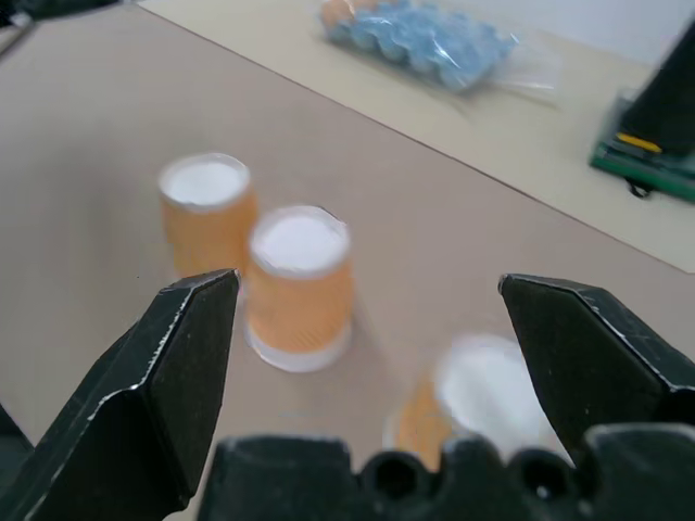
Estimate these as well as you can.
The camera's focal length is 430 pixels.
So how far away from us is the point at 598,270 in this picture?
Roughly 328 mm from the viewpoint.
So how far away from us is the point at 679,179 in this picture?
Roughly 393 mm from the viewpoint.
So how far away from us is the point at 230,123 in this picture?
Roughly 434 mm from the viewpoint.
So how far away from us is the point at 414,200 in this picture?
Roughly 371 mm from the viewpoint.
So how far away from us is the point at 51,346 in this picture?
Roughly 256 mm from the viewpoint.
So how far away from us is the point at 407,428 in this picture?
Roughly 198 mm from the viewpoint.
